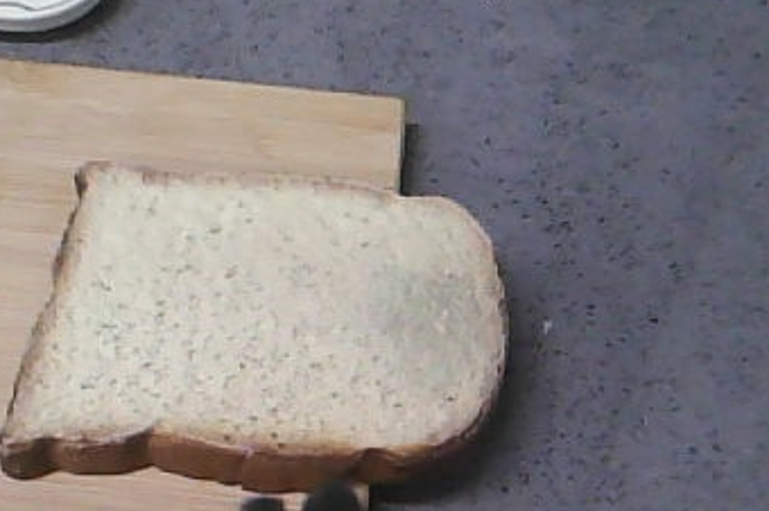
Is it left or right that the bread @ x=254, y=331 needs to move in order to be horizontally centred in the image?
Right.
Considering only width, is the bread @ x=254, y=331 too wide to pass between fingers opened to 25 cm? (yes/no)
No.
